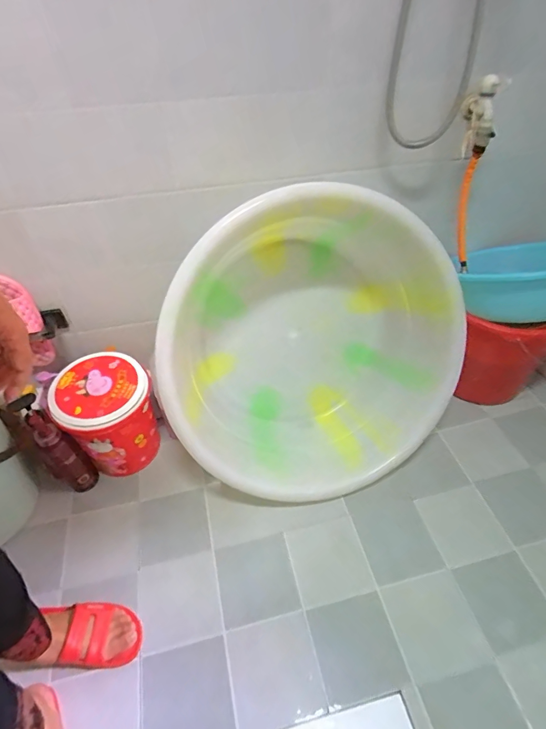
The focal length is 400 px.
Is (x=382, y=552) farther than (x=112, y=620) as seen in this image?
Yes

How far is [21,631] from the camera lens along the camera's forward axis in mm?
617

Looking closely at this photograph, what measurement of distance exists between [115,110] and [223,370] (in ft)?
1.828

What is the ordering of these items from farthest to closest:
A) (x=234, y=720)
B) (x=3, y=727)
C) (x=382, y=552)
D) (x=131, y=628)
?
(x=382, y=552) → (x=131, y=628) → (x=234, y=720) → (x=3, y=727)

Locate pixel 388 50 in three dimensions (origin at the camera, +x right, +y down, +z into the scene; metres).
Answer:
(0.197, -0.534, 0.684)

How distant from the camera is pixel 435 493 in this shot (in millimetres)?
891

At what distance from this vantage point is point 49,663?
2.254 feet

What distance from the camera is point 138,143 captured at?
2.369 ft

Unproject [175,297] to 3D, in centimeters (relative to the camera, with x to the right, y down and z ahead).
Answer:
(-18.4, -12.5, 75.6)

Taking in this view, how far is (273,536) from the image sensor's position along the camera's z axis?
2.793 ft

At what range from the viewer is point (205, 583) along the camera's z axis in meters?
0.794

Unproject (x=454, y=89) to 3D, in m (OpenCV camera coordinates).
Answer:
(0.317, -0.481, 0.703)

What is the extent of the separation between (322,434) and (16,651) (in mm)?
708

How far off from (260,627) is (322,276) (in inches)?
30.12

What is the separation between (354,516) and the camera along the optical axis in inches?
34.28

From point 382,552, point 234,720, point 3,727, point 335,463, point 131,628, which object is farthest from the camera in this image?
point 335,463

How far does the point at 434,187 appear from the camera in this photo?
2.882 feet

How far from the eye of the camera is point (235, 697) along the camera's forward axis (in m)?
0.675

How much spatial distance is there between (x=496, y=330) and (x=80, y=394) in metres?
0.886

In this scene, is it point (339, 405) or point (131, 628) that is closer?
point (131, 628)

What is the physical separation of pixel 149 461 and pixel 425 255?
0.780 metres

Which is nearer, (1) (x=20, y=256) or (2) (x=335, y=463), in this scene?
(1) (x=20, y=256)

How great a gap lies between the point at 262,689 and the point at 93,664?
0.955ft
